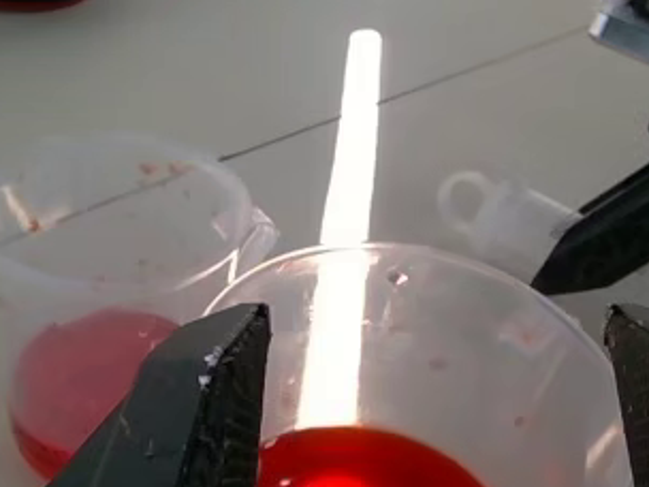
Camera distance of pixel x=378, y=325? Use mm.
223 mm
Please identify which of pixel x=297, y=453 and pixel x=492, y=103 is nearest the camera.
pixel x=297, y=453
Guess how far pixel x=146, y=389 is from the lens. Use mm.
76 mm
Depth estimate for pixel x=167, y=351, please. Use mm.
83 mm
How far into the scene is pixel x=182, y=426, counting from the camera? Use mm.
70 mm
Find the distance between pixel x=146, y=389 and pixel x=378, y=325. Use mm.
151 mm
